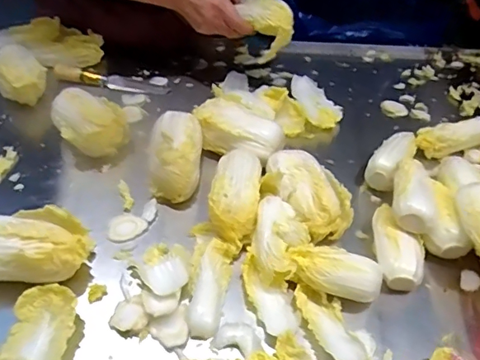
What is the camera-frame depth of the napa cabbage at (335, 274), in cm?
56.6
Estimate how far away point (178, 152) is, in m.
0.66
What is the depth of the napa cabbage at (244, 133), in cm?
72.9
